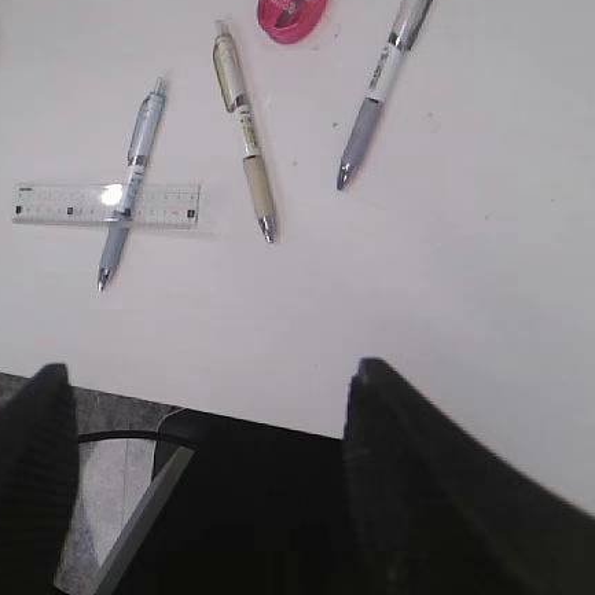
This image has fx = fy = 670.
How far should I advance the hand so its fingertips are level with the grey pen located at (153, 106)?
353 millimetres more.
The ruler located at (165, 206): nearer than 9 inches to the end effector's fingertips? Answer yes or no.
No.
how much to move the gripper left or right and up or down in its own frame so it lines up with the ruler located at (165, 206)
The in-plane displacement from the gripper axis to the ruler located at (165, 206) amounts to 21 millimetres to the left and 89 millimetres down.
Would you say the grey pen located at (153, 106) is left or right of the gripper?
Left, I think.
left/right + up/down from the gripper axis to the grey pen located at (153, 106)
The gripper should go 29 millimetres to the left and 33 millimetres down.
